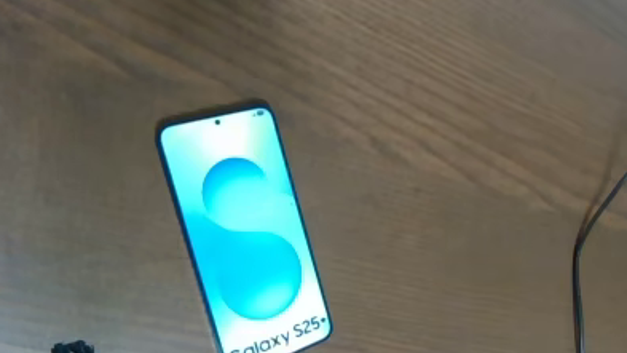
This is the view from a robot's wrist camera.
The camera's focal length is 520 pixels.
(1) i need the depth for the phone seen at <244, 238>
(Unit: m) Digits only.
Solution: 0.315
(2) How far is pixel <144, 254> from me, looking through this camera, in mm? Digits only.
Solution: 298
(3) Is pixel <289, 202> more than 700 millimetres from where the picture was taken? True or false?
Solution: false
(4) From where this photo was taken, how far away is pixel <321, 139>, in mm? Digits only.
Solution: 358
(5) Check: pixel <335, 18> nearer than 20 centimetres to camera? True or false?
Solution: false
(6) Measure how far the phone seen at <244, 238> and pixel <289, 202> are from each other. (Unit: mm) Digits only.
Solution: 38
